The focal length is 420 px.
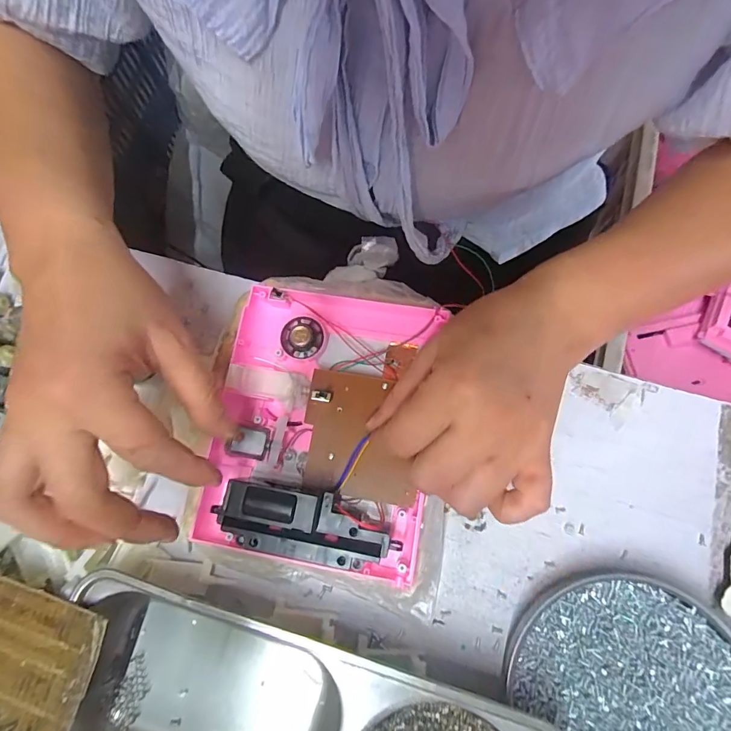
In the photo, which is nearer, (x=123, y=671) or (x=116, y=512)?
(x=116, y=512)

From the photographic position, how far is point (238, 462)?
0.267m

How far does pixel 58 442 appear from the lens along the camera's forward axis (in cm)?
17.7

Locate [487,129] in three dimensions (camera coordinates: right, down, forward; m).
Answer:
(0.064, -0.124, 0.222)

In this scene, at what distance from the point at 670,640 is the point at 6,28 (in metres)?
0.519

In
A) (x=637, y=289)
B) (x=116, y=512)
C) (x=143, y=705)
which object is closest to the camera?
(x=116, y=512)

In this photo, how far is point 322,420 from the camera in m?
0.263

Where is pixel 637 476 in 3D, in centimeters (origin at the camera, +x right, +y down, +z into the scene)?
(17.9, 7.3, 27.9)

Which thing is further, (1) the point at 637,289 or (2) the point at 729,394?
(2) the point at 729,394

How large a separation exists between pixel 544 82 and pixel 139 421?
236 mm

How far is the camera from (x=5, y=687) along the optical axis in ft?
0.767

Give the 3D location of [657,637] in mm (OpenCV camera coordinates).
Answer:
(171, 160, 248)

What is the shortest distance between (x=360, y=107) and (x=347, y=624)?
306mm

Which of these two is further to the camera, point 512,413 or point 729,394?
point 729,394

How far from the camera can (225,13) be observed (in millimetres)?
201

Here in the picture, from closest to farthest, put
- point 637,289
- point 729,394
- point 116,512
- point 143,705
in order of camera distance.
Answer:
point 116,512, point 637,289, point 143,705, point 729,394

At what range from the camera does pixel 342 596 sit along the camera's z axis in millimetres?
275

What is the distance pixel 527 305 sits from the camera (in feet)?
0.706

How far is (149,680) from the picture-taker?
26.5 centimetres

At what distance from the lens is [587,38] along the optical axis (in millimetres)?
181

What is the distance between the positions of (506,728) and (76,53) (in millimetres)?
463

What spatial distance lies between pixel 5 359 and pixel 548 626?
0.404 metres

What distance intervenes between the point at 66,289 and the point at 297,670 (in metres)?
0.250
